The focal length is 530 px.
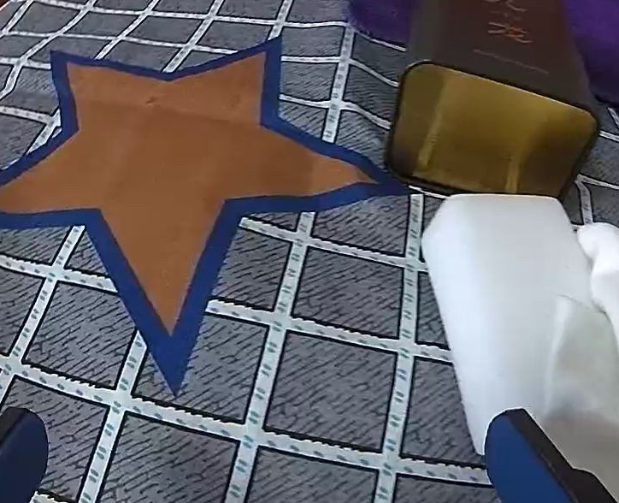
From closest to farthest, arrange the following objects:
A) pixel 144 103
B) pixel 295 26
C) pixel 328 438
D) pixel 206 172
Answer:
1. pixel 328 438
2. pixel 206 172
3. pixel 144 103
4. pixel 295 26

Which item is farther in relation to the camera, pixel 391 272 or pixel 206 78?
pixel 206 78

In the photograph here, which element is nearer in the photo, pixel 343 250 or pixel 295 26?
pixel 343 250

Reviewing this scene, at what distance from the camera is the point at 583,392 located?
4.48 inches

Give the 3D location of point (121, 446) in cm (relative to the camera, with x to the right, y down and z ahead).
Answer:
(-5.6, 5.9, 14.5)

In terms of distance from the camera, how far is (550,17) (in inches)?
8.41

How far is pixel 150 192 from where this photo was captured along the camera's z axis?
204mm

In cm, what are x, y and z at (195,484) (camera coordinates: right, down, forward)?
(-3.3, 6.8, 14.1)

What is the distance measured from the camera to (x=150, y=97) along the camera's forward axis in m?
0.240

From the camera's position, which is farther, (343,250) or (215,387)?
(343,250)

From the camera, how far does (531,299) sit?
0.147 meters

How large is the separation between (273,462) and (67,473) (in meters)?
0.064

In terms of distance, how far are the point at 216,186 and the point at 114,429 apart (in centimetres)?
10.4

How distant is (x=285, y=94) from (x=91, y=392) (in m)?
0.164

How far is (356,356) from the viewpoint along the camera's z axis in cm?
16.8

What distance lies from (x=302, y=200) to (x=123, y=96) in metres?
0.107

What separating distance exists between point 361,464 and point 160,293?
8.8 centimetres

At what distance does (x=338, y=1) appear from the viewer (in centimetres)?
30.9

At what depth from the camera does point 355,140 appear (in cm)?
23.3

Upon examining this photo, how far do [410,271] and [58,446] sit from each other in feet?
0.452

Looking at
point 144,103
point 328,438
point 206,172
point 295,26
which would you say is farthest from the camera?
point 295,26

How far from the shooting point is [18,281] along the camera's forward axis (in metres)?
0.175

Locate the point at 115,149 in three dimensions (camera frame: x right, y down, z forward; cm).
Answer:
(-8.4, -4.5, 21.7)
